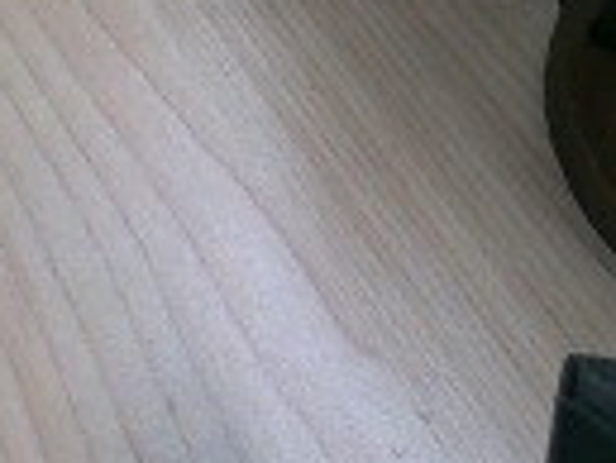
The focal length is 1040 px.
Q: Work out how far the spot at (551, 331) is from the camera's viewpoint. Roughly is fine. Write numbers in words.
A: Eighteen centimetres
Q: Estimate the distance from the camera to the spot at (69, 455). Roughly is fine. Write numbers in words.
A: Sixteen centimetres
Q: Give me the range from the camera to the spot at (298, 398). Roughly is fine. Write numbers in words.
A: Seventeen centimetres
Q: Between the spot at (284, 341) and the spot at (484, 93), which is nearer the lens?
A: The spot at (284, 341)
Q: How far away does the spot at (408, 174) sit from the point where this was shot? Roughly is fine. Write numbers in words.
A: Twenty centimetres
Q: From where this photo was taken, how far away is the spot at (518, 455)? Roughly is fine. Write numbers in words.
A: Seventeen centimetres
Q: What is the true 3D distance from the spot at (69, 455) to the spot at (408, 174)? Roughly is fine. Write numbers in words.
A: Eight centimetres
Q: The spot at (484, 93) from the spot at (551, 331), distance? Roughly is fine. Write numbers in words.
A: Five centimetres
